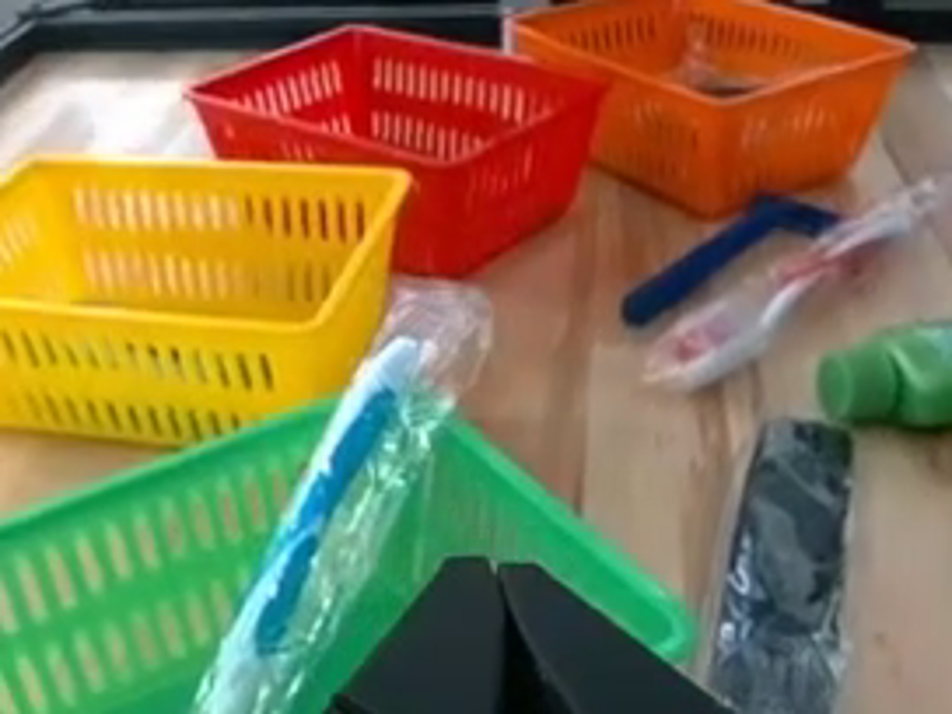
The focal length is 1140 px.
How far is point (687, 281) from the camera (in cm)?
43.4
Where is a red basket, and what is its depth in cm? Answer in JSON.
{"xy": [372, 96], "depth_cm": 54.7}
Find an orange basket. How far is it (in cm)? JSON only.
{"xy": [708, 145], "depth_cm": 45.9}
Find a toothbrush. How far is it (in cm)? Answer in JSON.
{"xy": [274, 621], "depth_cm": 24.6}
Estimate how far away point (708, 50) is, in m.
0.572
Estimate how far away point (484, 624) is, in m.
0.089
